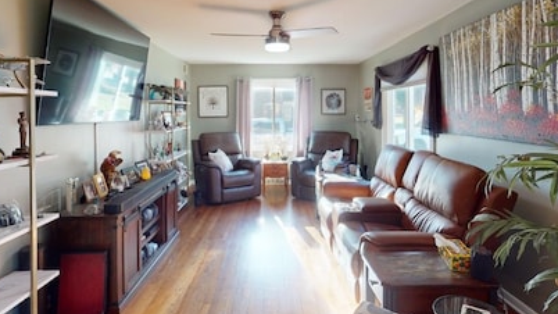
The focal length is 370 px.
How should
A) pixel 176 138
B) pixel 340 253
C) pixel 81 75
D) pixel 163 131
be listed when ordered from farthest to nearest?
pixel 176 138
pixel 163 131
pixel 340 253
pixel 81 75

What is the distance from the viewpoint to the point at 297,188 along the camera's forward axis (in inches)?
244

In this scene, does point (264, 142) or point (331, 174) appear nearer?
point (331, 174)

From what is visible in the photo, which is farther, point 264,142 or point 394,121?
point 264,142

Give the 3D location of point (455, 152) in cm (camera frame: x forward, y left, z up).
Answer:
(354, -167, 5)

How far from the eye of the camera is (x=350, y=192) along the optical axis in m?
4.17

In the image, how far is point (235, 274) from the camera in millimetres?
3286

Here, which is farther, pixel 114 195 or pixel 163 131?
pixel 163 131

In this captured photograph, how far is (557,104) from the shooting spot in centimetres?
225

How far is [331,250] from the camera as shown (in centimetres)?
376

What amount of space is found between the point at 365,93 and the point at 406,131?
174 cm

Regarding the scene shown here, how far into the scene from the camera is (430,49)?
3865mm

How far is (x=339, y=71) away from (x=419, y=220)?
14.9 feet

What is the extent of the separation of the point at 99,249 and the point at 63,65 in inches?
51.0

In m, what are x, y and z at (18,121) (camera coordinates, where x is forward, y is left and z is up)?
(2.08, 1.50, 0.20)

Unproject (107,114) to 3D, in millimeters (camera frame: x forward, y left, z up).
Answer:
(3210, 1510, 374)

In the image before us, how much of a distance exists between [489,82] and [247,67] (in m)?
4.70

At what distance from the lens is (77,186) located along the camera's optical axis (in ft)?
9.52

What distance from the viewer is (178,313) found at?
2.65 metres

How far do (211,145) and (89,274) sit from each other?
3.98 metres

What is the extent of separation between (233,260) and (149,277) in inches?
31.3

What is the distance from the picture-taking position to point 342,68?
23.0ft

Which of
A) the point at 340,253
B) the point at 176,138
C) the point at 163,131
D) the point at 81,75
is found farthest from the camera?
the point at 176,138
